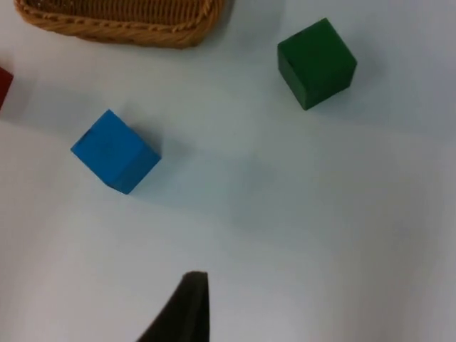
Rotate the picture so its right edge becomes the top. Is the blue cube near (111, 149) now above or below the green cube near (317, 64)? Below
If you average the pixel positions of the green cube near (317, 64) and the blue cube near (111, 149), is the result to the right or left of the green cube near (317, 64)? Left
